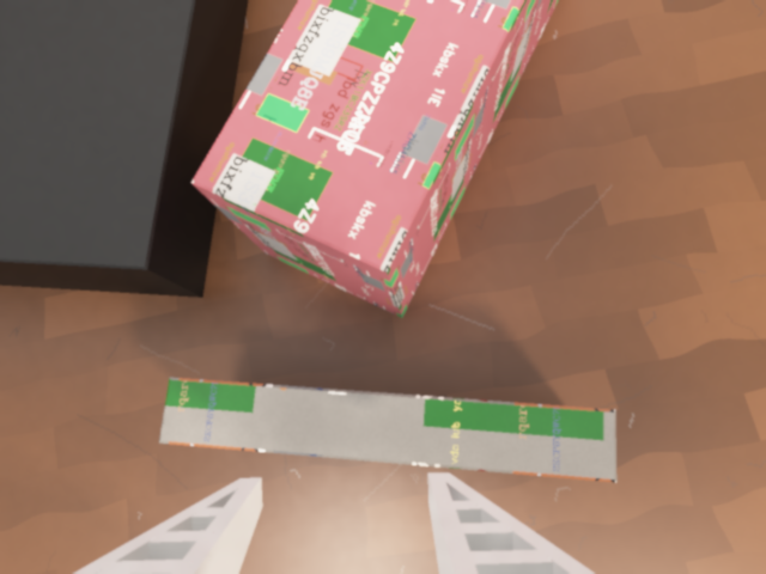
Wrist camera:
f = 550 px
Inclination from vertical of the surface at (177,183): 0°
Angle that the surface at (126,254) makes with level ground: 0°
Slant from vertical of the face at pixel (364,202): 90°
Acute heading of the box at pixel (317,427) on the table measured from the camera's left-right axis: 4°
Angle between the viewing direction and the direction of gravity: 14°
